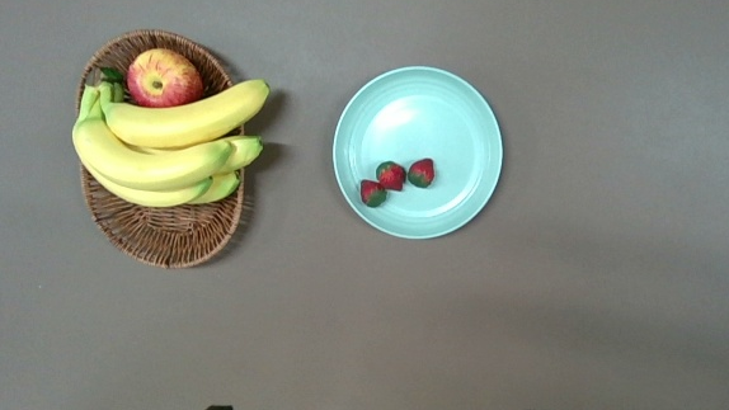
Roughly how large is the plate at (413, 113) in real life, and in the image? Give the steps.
True size ≈ 19.9 cm
Edges: (417, 66), (417, 238)
Size in the image = 238 − 66 = 172 px
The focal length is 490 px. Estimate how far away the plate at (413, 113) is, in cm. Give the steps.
Depth = focal length × true size / size in the image = 490 × 19.9 / 172 = 56.7 cm
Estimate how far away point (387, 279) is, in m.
0.64
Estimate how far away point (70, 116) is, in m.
0.62
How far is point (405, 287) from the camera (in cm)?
64.1
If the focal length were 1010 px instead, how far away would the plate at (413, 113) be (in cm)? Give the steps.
Depth = focal length × true size / size in the image = 1010 × 19.9 / 172 = 116.9 cm
